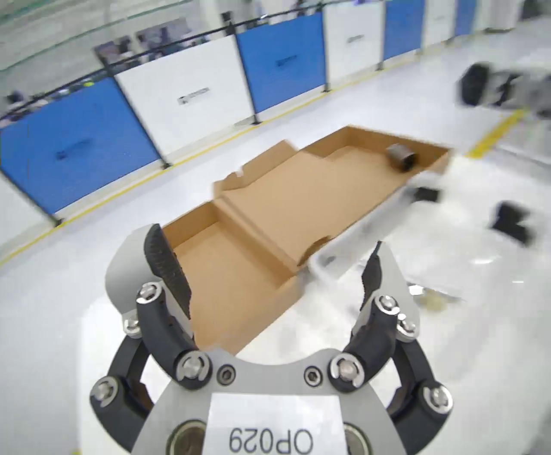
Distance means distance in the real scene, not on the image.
The segment joining the spot at 332,117 and the spot at 429,283 has a length of 2.8 m.
Along the camera's viewing axis, the spot at 340,289 is 0.4 m out.
From the camera's viewpoint, the closer of the spot at 456,30 and the spot at 160,59 is the spot at 160,59.
